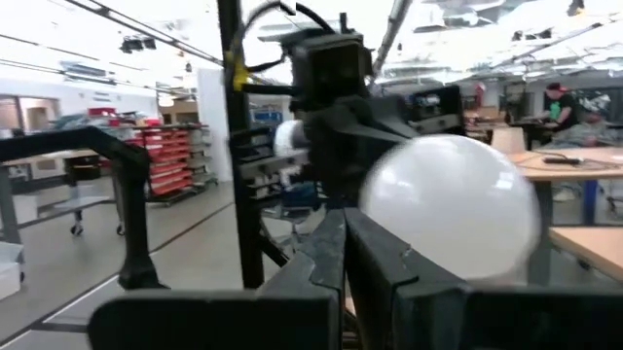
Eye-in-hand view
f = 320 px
[request] If you measured from the camera, would the lightbulb located at x=450, y=210 or pixel x=451, y=46 be closer?
[1] the lightbulb located at x=450, y=210
[2] pixel x=451, y=46
[reply] 1
[request] If you measured from the camera, would pixel x=155, y=94 or pixel x=498, y=210 be closer?
[1] pixel x=155, y=94
[2] pixel x=498, y=210
[reply] 2
[request] If you measured from the camera, would pixel x=610, y=221 or pixel x=363, y=113 be closer?
[1] pixel x=610, y=221
[2] pixel x=363, y=113
[reply] 2
